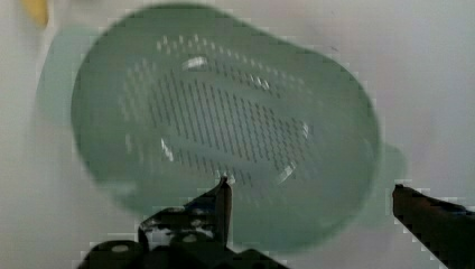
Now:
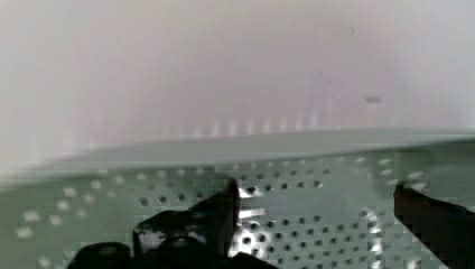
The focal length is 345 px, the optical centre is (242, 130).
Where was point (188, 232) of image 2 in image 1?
on the gripper
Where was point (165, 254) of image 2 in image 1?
on the gripper
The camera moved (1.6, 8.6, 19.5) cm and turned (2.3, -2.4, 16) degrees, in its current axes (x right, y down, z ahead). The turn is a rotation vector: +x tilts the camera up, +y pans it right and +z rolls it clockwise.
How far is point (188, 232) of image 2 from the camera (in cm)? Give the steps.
Match in image 1: it moves with the camera, so can't triangulate
Depth by eye ≈ 10.6 cm
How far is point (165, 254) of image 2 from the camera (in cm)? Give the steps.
Match in image 1: it moves with the camera, so can't triangulate
Depth by eye ≈ 10.1 cm
